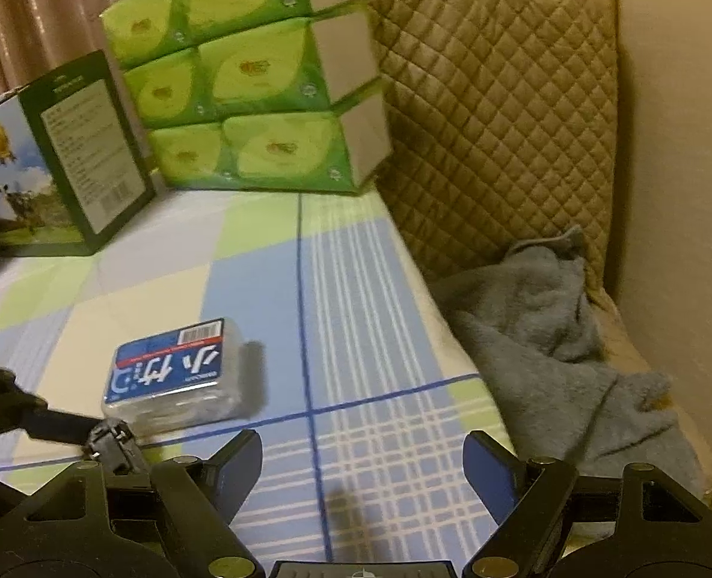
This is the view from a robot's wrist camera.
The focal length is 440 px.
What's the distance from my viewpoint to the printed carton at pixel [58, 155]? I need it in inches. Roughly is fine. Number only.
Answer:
14
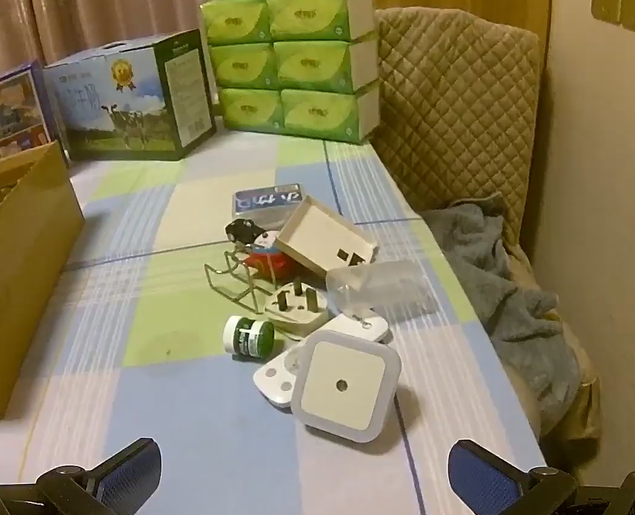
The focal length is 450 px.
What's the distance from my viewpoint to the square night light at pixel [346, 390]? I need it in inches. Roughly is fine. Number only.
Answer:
11
